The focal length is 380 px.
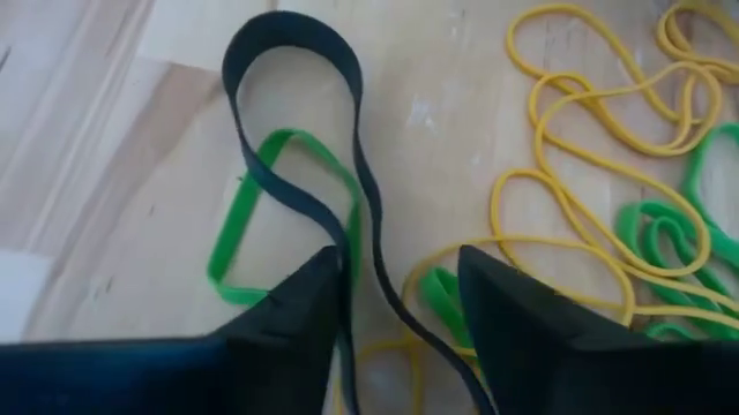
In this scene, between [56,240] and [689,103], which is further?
[689,103]

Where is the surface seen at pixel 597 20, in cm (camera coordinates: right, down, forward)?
(9.2, -7.5, 15.0)

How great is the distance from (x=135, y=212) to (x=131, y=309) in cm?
2.9

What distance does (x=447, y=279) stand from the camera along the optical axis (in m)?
0.117

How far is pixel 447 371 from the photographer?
111mm

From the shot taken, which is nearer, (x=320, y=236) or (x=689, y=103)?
(x=320, y=236)

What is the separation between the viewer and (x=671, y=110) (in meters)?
0.143

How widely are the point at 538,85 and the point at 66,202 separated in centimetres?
16.5

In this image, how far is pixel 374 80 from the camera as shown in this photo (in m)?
0.136

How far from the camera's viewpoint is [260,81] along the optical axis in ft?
0.430

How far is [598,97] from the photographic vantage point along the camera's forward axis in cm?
14.2

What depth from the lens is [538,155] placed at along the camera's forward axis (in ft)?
0.435

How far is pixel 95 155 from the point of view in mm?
119

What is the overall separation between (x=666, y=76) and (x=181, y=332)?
19.7cm

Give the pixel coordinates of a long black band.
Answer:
(295,110)

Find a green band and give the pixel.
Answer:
(236, 223)

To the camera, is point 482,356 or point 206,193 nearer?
point 482,356

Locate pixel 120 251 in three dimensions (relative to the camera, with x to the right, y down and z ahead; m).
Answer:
(-0.075, 0.014, 0.112)

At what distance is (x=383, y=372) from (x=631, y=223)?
9.7cm
